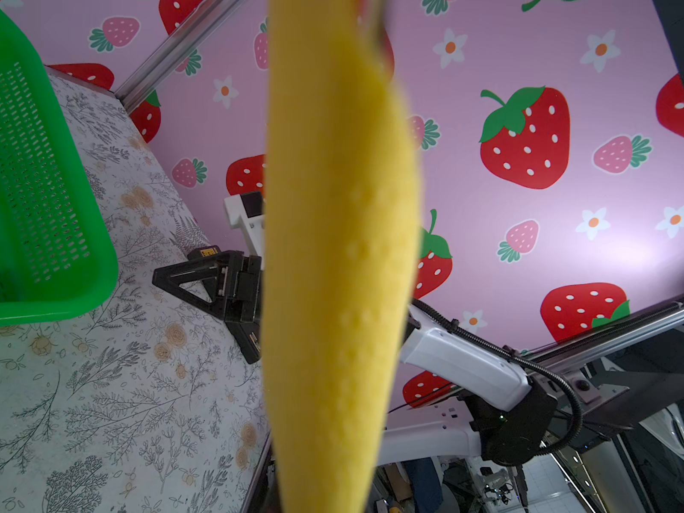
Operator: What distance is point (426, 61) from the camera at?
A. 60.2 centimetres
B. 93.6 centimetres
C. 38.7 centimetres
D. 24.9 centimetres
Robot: A
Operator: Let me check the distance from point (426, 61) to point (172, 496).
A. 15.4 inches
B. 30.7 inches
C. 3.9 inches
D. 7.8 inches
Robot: B
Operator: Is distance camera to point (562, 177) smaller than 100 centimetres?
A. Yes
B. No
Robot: A
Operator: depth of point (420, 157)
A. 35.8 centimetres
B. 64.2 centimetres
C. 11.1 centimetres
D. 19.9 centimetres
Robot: B
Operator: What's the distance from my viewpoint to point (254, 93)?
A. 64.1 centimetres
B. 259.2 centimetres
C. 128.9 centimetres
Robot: A
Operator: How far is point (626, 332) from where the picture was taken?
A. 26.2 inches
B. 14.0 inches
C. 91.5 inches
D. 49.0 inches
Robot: A
